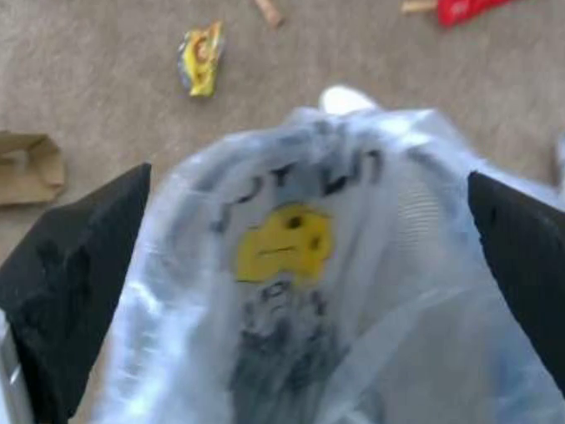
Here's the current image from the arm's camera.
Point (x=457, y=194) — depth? The camera is 253 mm from point (x=457, y=194).
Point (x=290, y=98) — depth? The camera is 601 mm from point (x=290, y=98).
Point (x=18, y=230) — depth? The camera is 499 mm from point (x=18, y=230).
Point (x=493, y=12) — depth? The camera is 698 mm from point (x=493, y=12).
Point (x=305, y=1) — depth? The camera is 674 mm from point (x=305, y=1).
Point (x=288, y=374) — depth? The camera is 438 mm from point (x=288, y=374).
